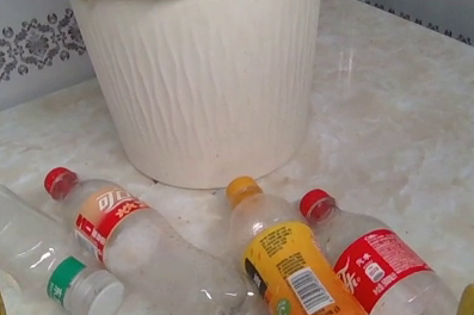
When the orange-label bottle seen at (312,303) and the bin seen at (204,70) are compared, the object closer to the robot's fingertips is the orange-label bottle.
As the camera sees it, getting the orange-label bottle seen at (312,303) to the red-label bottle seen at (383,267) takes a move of 54 mm to the right, 18 mm up and 20 mm forward.
